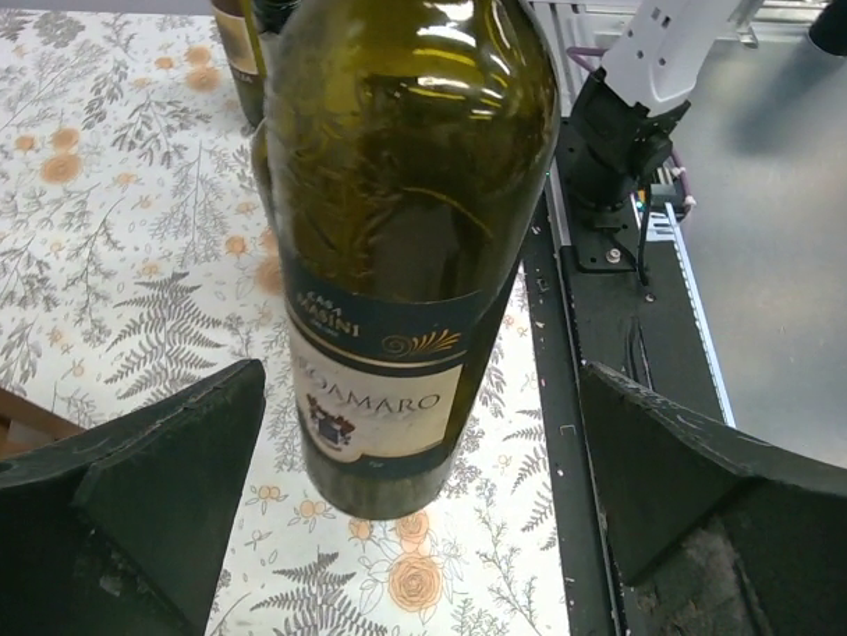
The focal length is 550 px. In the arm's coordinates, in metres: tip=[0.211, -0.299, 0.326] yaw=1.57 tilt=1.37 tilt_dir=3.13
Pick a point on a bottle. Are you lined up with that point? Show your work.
Bottle: at (413, 105)
Spot straight below the gripper: (415, 403)
Error right in the picture ≈ -0.004 m
Error up in the picture ≈ 0.031 m
Picture right, in the arm's axes = (cos(yaw), sin(yaw)) = (cos(1.57), sin(1.57)) = (0.001, 1.000)
Picture up, in the arm's axes = (-sin(yaw), cos(yaw)) = (-1.000, 0.001)
Move = error right · picture right + error up · picture up = -0.004 · (0.001, 1.000) + 0.031 · (-1.000, 0.001) = (-0.031, -0.004) m
Target = tip + move = (0.211, -0.299) + (-0.031, -0.004) = (0.180, -0.303) m
Distance to move = √((-0.031)² + (-0.004)²) = 0.031 m
Lined up (within 0.02 m)? 0.031 ≥ 0.02, so no
